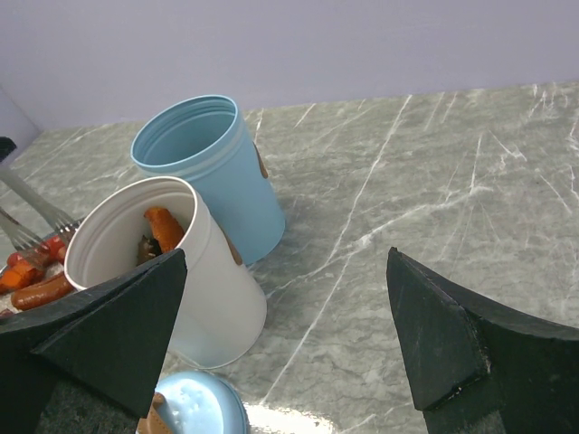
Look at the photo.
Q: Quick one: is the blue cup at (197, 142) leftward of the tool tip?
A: yes
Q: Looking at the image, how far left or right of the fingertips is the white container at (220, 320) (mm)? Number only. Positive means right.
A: -58
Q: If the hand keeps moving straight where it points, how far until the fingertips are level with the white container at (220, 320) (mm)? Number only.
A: 39
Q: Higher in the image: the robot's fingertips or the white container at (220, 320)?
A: the robot's fingertips
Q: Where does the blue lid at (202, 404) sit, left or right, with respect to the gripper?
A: left
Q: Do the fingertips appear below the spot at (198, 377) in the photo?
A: no
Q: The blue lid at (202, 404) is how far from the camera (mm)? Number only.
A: 288
